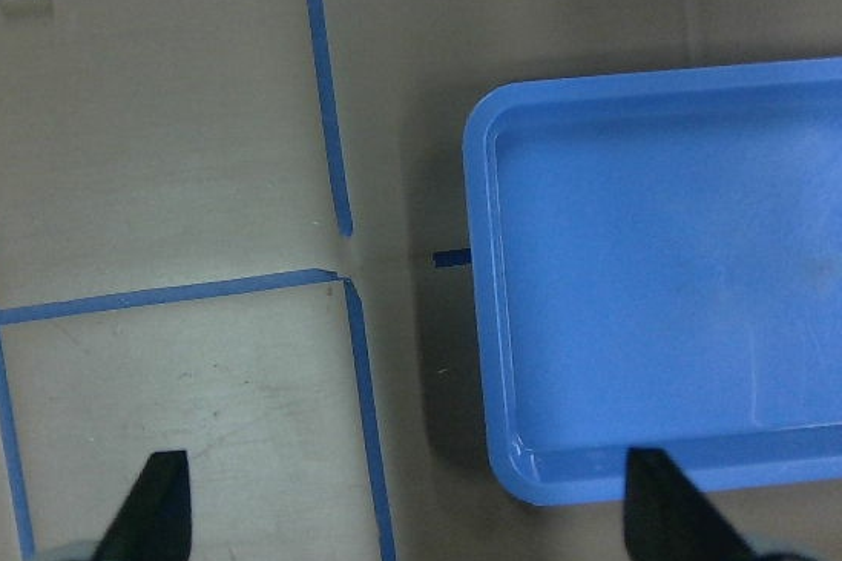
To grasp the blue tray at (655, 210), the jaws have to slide right.
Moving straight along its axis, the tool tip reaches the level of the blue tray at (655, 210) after 31.0 centimeters.
